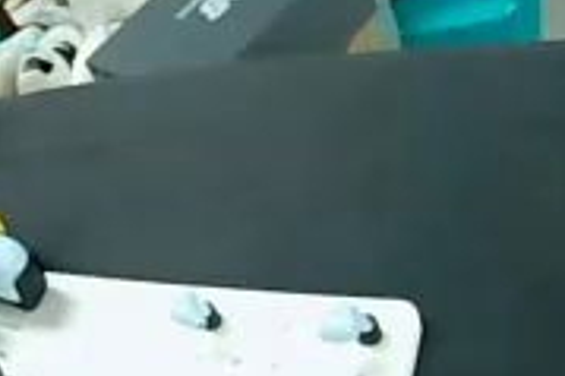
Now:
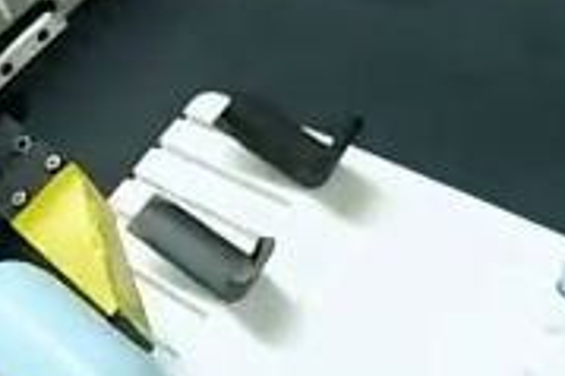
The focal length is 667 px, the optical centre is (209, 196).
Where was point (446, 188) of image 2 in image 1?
[120, 281]
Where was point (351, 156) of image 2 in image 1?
[54, 280]
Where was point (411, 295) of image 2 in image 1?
[99, 363]
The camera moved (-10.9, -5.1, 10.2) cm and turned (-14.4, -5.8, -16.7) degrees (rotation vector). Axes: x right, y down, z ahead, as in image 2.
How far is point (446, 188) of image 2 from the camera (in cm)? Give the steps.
Same point in image 1: (120, 281)
Lens distortion: too large to triangulate
Estimated depth: about 26.5 cm
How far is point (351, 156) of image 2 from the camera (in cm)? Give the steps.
Same point in image 1: (54, 280)
Lens distortion: small
Corrected for the turn = (54, 280) rotated by (14.4, 5.8, 16.7) degrees = (129, 76)
Parallax in x = 129 - 351 = -222 px
Pixels from centre = 129 - 209 = -80 px
Depth = (focal length * move right - pixels from centre * move ahead) / parallax = (667 * (-10.9) - (-80) * 10.2) / (-222) = (-7270.3 - (-816)) / (-222) = -6454.3 / (-222) = 29.1 cm
